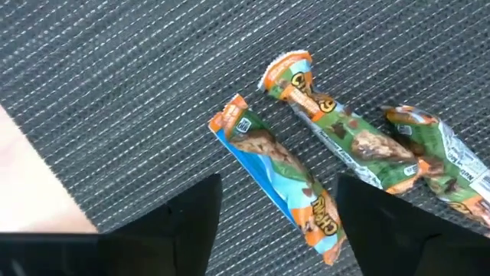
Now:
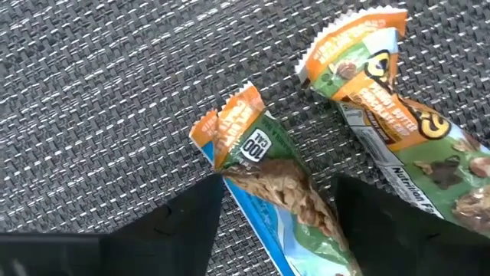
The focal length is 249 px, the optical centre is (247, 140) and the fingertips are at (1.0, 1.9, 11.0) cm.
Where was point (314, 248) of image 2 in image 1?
[284, 174]
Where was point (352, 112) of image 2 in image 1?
[292, 104]
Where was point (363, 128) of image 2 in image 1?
[299, 112]
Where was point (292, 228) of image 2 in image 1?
[271, 165]
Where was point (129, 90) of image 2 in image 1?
[169, 107]
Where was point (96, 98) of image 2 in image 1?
[151, 114]
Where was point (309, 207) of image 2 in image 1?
[276, 151]
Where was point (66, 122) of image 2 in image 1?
[136, 129]
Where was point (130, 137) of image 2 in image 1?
[172, 134]
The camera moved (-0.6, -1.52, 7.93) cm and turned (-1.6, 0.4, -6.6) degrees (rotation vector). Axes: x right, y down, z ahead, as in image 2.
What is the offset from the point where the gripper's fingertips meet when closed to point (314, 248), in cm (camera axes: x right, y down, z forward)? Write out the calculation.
Match in image 1: (284, 174)
Lens distortion: small
Without the rotation = (284, 174) rotated by (1.6, -0.4, 6.6) degrees = (278, 171)
Disparity in y = 171 − 248 = -77 px
Pixels from centre = 171 − 140 = 31 px
Depth = (focal length × move down − pixels from centre × move ahead) / disparity = (249 × (-1.52) − 31 × 7.93) / (-77) = (-378.48 − 245.83) / (-77) = -624.31 / (-77) = 8.1 cm
Right of the camera = (x − centre x) × depth / focal length = (314 − 247) × 8.1 / 249 = 2.2 cm
Down from the camera = (y − centre y) × depth / focal length = (248 − 140) × 8.1 / 249 = 3.5 cm
From the fingertips = (right, down, depth) − fingertips = (2.2, 3.5, 8.1) − (1.0, 1.9, 11.0) = (1.2, 1.6, -2.9) cm
Between the fingers? maybe
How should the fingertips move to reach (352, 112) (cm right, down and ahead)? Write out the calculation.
Match in image 1: (292, 104)
Lens distortion: small
Without the rotation = (292, 104) rotated by (1.6, -0.4, 6.6) degrees = (295, 102)
Disparity in x = 295 − 352 = -57 px
Pixels from centre = 295 − 247 = 48 px
Depth = (focal length × move right − pixels from centre × move ahead) / disparity = (249 × (-0.6) − 48 × 7.93) / (-57) = (-149.4 − 380.64) / (-57) = -530.04 / (-57) = 9.3 cm
Right of the camera = (x − centre x) × depth / focal length = (352 − 247) × 9.3 / 249 = 3.9 cm
Down from the camera = (y − centre y) × depth / focal length = (112 − 140) × 9.3 / 249 = -1.0 cm
From the fingertips = (right, down, depth) − fingertips = (3.9, -1.0, 9.3) − (1.0, 1.9, 11.0) = (2.9, -2.9, -1.7) cm
Between the fingers? no
